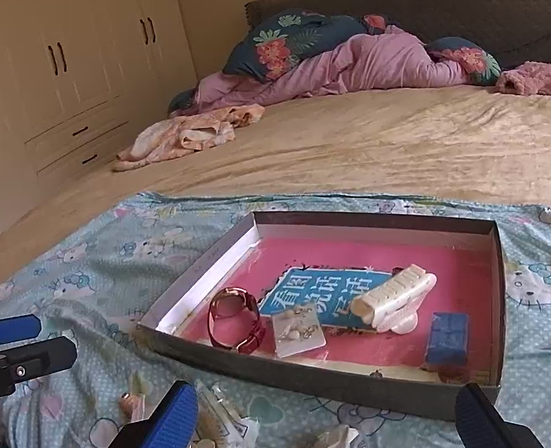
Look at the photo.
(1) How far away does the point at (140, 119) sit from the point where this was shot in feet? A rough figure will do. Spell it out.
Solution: nine feet
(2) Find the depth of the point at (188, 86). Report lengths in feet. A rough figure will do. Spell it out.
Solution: ten feet
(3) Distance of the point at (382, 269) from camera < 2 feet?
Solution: yes
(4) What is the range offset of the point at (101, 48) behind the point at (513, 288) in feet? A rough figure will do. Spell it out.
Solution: six feet
